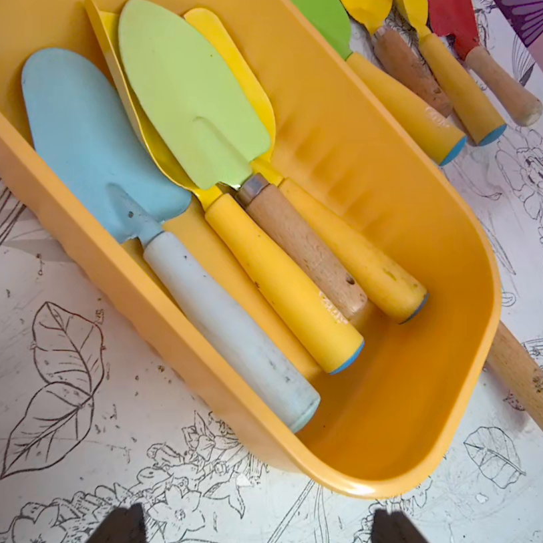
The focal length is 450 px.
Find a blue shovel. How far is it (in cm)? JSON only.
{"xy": [89, 147], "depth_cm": 19.7}
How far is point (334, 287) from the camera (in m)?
0.221
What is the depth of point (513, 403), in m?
0.296
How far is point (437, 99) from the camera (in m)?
0.328
